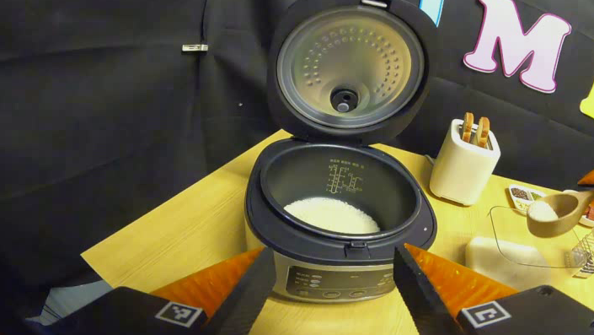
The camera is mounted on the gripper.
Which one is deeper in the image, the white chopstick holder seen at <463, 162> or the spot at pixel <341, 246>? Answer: the white chopstick holder seen at <463, 162>
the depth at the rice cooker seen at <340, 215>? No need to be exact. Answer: approx. 17 in
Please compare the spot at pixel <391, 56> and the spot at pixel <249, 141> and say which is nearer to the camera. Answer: the spot at pixel <391, 56>
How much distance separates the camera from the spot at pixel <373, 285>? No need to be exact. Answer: approx. 10 in
